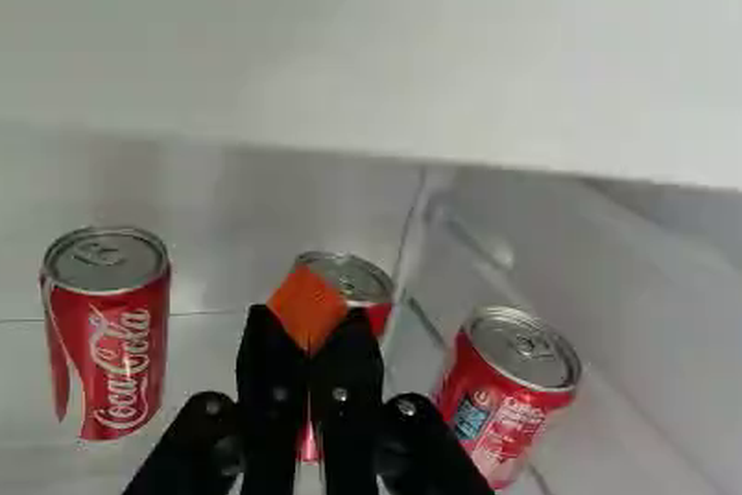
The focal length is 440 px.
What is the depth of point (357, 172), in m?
0.329
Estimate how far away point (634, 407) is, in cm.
21.2
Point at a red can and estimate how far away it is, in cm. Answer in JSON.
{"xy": [104, 274], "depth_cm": 19.8}
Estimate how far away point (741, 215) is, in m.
0.173
